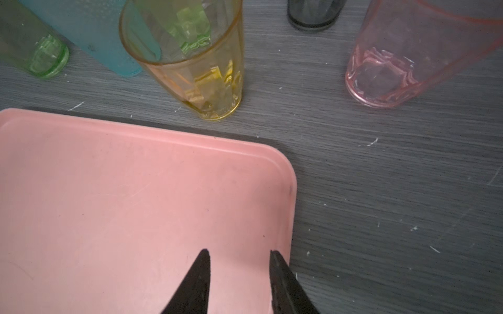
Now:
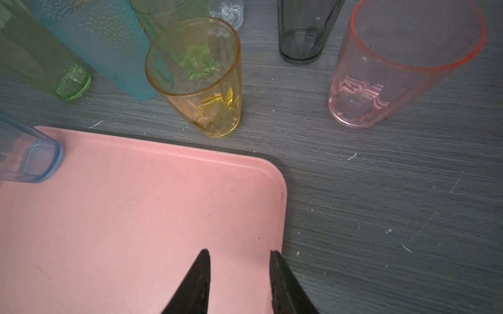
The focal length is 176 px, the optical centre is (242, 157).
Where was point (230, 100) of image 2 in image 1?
[230, 77]
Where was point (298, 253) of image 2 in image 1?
[308, 252]
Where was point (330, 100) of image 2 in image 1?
[349, 74]
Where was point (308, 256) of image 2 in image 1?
[319, 256]
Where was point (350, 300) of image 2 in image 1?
[367, 305]
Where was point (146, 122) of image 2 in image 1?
[133, 102]
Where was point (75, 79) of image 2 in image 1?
[50, 53]
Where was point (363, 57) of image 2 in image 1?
[408, 10]
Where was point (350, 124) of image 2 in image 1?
[371, 103]
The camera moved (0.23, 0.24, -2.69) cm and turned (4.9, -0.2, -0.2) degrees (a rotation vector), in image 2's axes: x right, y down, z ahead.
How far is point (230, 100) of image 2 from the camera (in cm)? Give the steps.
Same point in image 1: (230, 77)
Lens distortion: small
Without the rotation = (230, 77) rotated by (-4.9, 0.2, 0.2) degrees = (231, 95)
Parallax in y = 95 - 100 = -5 px, too small to triangulate
Depth ≈ 16.1 cm
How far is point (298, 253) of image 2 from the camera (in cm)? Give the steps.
Same point in image 1: (308, 252)
Lens distortion: small, but non-square pixels can throw off triangulation
Depth ≈ 16.6 cm
